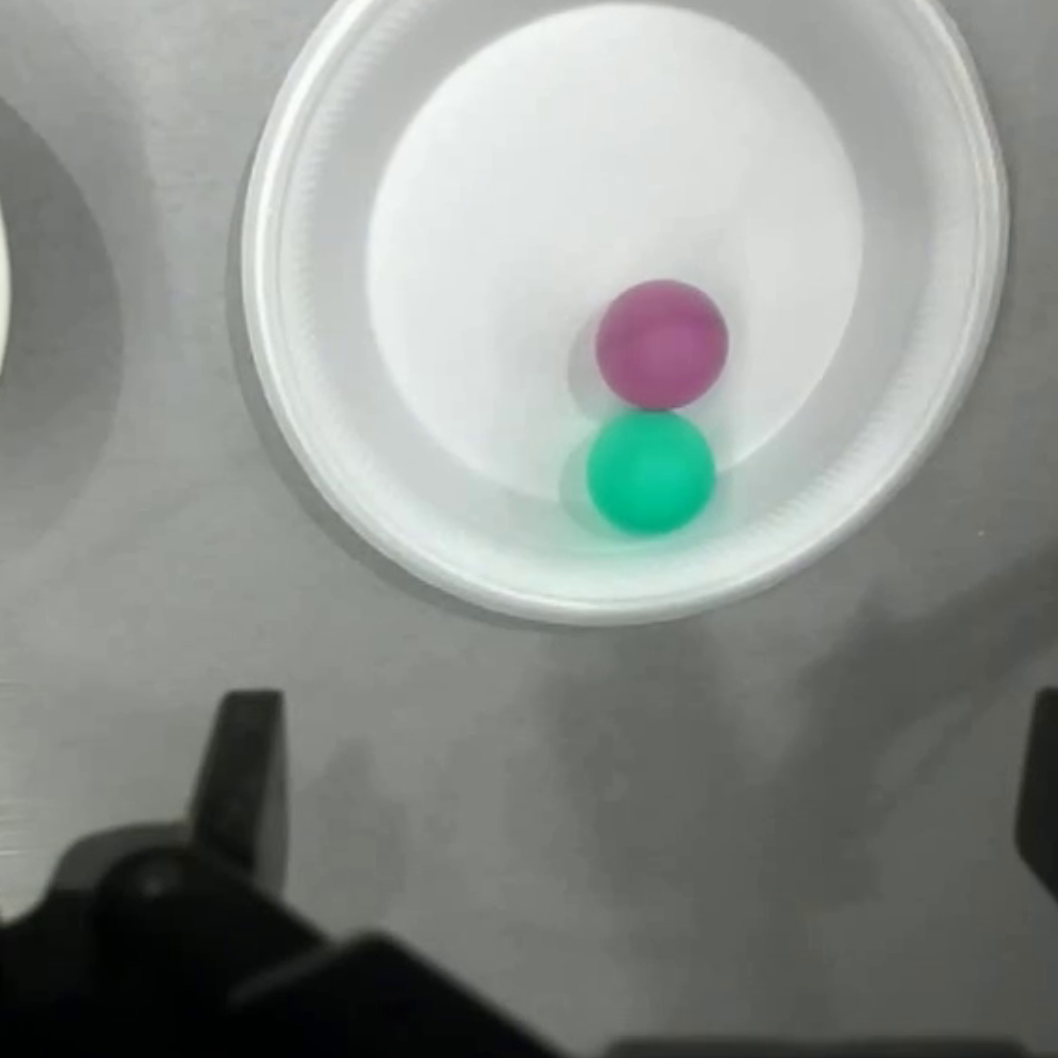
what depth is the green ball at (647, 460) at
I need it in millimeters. 417 millimeters
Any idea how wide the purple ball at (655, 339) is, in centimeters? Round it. 4 centimeters
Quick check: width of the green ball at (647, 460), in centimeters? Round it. 4 centimeters
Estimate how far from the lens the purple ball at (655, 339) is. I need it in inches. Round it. 16 inches
